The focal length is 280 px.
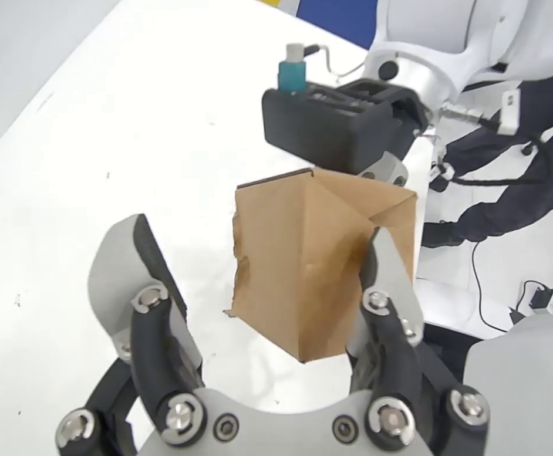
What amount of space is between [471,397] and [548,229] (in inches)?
76.67

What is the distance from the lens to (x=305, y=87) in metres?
0.153

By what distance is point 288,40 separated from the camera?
0.506 m

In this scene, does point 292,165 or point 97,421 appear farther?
point 292,165

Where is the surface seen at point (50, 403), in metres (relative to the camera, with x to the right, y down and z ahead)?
(-0.233, 0.180, 0.274)

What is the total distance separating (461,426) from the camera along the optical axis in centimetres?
6.7

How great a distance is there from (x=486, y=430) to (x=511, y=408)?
1.127ft

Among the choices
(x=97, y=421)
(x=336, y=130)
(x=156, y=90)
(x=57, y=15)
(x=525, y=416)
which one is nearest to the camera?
(x=97, y=421)

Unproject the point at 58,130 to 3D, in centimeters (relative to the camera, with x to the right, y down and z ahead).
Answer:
(-28.9, -13.0, 36.8)

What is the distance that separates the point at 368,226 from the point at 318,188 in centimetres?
3.6

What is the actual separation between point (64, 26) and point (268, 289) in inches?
67.52

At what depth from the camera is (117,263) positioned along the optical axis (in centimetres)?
9.3

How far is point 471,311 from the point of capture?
0.749m

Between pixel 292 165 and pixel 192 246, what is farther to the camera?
pixel 292 165

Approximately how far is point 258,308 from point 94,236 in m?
0.279

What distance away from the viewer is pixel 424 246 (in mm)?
1213

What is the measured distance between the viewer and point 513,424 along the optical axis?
0.279 meters

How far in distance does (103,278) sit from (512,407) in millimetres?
421

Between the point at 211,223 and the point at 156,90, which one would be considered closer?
the point at 211,223

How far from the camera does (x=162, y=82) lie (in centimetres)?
42.6

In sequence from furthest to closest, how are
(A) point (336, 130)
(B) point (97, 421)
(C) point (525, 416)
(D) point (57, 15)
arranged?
1. (D) point (57, 15)
2. (C) point (525, 416)
3. (A) point (336, 130)
4. (B) point (97, 421)

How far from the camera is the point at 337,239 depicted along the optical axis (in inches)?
5.05

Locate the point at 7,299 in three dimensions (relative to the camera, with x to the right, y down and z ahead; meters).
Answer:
(-0.295, 0.077, 0.295)
